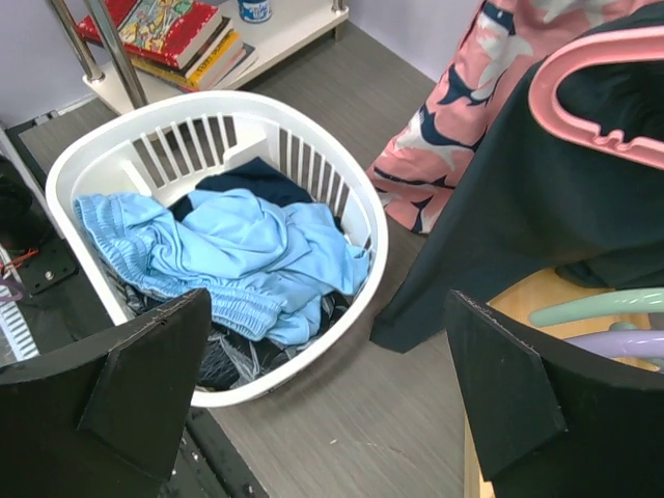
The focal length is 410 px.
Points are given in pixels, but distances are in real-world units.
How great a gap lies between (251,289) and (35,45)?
632 mm

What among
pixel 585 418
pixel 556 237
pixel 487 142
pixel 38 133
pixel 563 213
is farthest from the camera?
pixel 38 133

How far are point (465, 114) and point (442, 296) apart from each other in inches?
8.93

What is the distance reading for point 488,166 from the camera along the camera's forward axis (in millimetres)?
358

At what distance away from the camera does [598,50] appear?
0.778ft

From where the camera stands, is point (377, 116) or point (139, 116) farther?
point (377, 116)

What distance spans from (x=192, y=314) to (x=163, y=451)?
3.9cm

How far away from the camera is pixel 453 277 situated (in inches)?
20.03

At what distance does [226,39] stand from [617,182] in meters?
0.626

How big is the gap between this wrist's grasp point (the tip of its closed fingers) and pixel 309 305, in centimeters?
34.5

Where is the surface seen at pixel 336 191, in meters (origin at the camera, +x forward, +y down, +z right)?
(0.573, -0.080, 0.004)

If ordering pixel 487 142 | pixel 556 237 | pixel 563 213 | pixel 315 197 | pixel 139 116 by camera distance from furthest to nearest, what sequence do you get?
pixel 315 197
pixel 139 116
pixel 556 237
pixel 563 213
pixel 487 142

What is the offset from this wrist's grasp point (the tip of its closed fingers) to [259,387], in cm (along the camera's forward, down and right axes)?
(22.7, 11.1, -6.6)

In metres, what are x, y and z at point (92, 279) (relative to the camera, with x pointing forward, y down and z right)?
(0.421, 0.032, -0.251)

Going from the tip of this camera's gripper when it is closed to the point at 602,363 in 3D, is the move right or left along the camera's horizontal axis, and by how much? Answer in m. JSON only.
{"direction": "right", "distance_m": 0.056}

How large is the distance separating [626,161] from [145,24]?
703 millimetres

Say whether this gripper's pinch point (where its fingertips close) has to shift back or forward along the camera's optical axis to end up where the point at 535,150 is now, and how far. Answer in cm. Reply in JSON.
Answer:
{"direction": "forward", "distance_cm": 18.8}

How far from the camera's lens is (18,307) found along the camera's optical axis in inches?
22.18

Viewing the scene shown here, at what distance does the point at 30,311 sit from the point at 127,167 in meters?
0.242

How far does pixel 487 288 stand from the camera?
20.93 inches

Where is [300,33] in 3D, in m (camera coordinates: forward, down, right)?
(0.791, -0.421, -0.065)

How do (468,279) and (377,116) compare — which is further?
(377,116)

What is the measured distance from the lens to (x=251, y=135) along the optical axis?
1.989 ft

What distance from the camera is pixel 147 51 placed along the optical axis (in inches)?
25.08

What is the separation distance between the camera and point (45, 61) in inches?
28.66

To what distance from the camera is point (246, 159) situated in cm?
60.9
